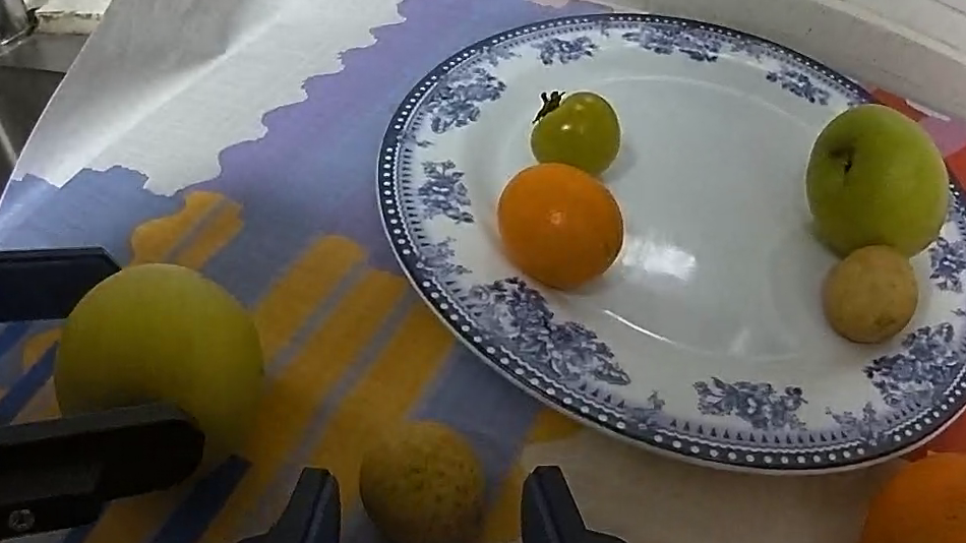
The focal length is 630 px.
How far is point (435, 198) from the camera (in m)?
0.180
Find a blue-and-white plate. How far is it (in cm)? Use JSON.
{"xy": [747, 420], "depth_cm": 12.7}
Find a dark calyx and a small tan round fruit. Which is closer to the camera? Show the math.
Dark calyx: pixel (548, 108), depth ≈ 18.6 cm
Small tan round fruit: pixel (422, 488), depth ≈ 11.2 cm
Depths: 11.2 < 18.6
Closer: small tan round fruit
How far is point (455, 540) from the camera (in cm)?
11.6
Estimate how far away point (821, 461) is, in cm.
11.6
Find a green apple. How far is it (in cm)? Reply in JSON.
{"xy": [877, 178], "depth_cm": 13.9}
